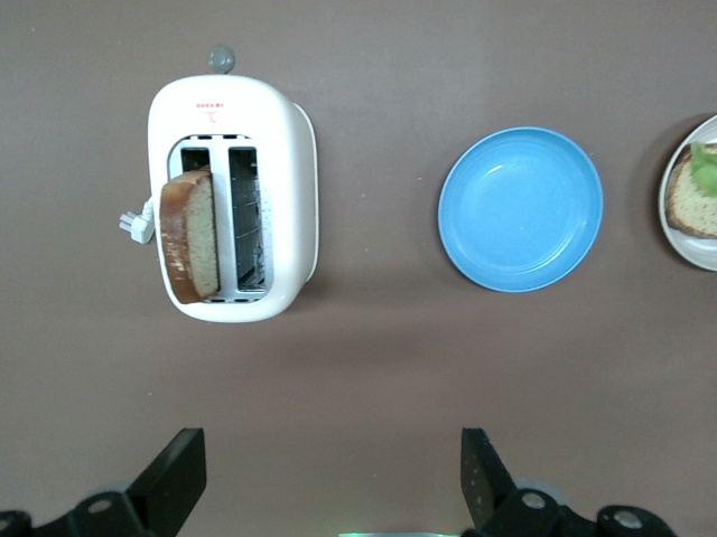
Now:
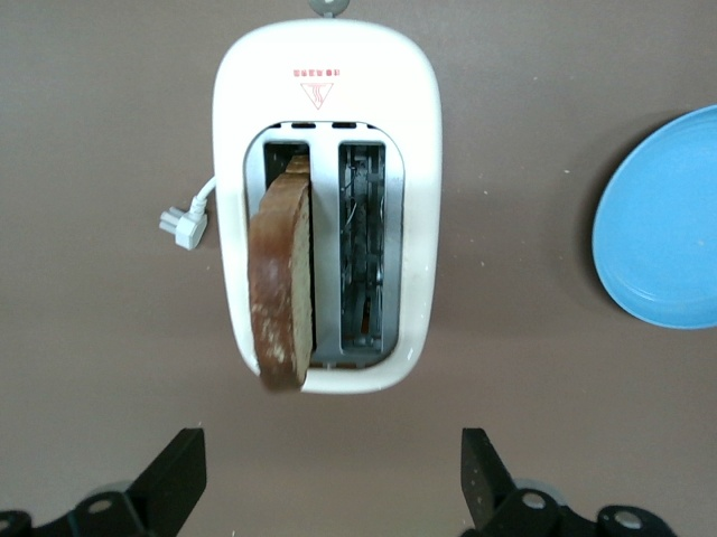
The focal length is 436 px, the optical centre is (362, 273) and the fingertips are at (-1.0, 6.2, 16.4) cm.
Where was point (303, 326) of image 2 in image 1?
[203, 261]
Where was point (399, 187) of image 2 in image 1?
[266, 175]
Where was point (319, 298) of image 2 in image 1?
[220, 252]
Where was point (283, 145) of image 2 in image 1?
[194, 152]
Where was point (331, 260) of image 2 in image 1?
[226, 225]
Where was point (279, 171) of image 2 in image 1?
[192, 168]
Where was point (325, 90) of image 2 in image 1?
[216, 115]
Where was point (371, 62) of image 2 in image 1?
[243, 98]
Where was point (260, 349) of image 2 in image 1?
[167, 262]
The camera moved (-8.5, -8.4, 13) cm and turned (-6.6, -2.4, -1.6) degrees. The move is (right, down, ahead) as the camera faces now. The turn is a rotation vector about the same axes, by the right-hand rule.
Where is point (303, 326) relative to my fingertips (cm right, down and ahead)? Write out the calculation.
Match in image 1: (203, 261)
Lens distortion: small
Without the rotation = (203, 261) rotated by (6.6, 2.4, 1.6) degrees = (223, 207)
Disparity in y = 207 - 326 = -119 px
Pixels from centre = 207 - 273 = -66 px
Depth = (focal length × move down - pixels from centre × move ahead) / disparity = (436 × (-8.4) - (-66) × 13) / (-119) = (-3662.4 - (-858)) / (-119) = -2804.4 / (-119) = 23.6 cm
Right of the camera = (x - centre x) × depth / focal length = (303 - 362) × 23.6 / 436 = -3.2 cm
Down from the camera = (y - centre y) × depth / focal length = (326 - 273) × 23.6 / 436 = 2.9 cm
From the fingertips = (right, down, depth) - fingertips = (-3.2, 2.9, 23.6) - (-1.0, 6.2, 16.4) = (-2.2, -3.3, 7.2) cm
Is that point where the fingertips would close? no
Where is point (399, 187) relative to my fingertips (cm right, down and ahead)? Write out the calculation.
Match in image 1: (266, 175)
Lens distortion: small
Without the rotation = (266, 175) rotated by (6.6, 2.4, 1.6) degrees = (286, 119)
Disparity in x = 286 - 399 = -113 px
Pixels from centre = 286 - 362 = -76 px
Depth = (focal length × move right - pixels from centre × move ahead) / disparity = (436 × (-8.5) - (-76) × 13) / (-113) = (-3706 - (-988)) / (-113) = -2718 / (-113) = 24.1 cm
Right of the camera = (x - centre x) × depth / focal length = (399 - 362) × 24.1 / 436 = 2.0 cm
Down from the camera = (y - centre y) × depth / focal length = (187 - 273) × 24.1 / 436 = -4.8 cm
From the fingertips = (right, down, depth) - fingertips = (2.0, -4.8, 24.1) - (-1.0, 6.2, 16.4) = (3.0, -11.0, 7.7) cm
Is that point where the fingertips would close? no
